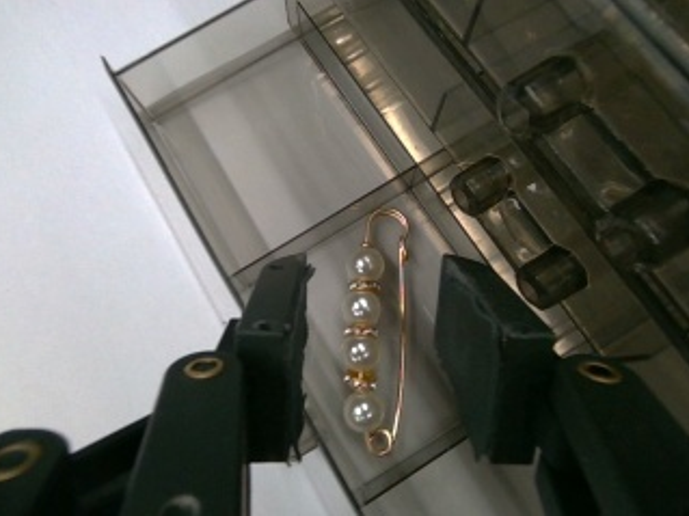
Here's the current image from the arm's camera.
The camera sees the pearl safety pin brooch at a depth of 137 mm.
